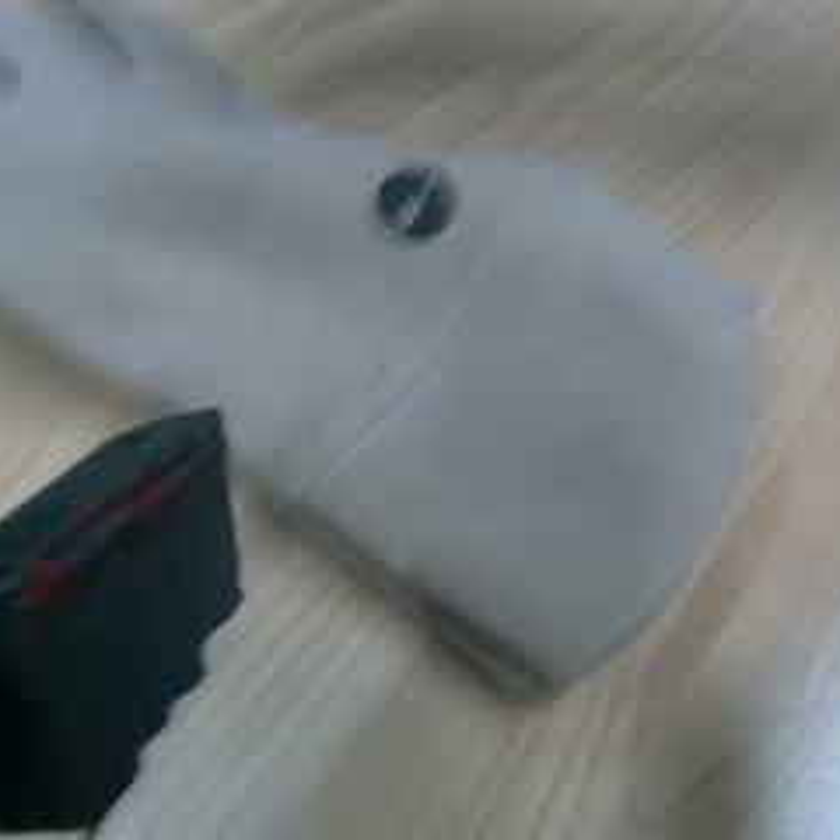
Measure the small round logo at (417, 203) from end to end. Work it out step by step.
Real size ≈ 1.4 cm
Endpoints: (379, 203), (453, 203)
Size in pixels = 453 - 379 = 74 px
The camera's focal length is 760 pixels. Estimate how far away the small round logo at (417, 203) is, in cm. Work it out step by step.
Depth = focal length × real size / size in pixels = 760 × 1.4 / 74 = 14.4 cm
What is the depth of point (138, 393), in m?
0.160
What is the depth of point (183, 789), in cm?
11.4
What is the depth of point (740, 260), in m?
0.189
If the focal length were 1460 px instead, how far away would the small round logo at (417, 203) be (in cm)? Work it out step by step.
Depth = focal length × real size / size in pixels = 1460 × 1.4 / 74 = 27.6 cm
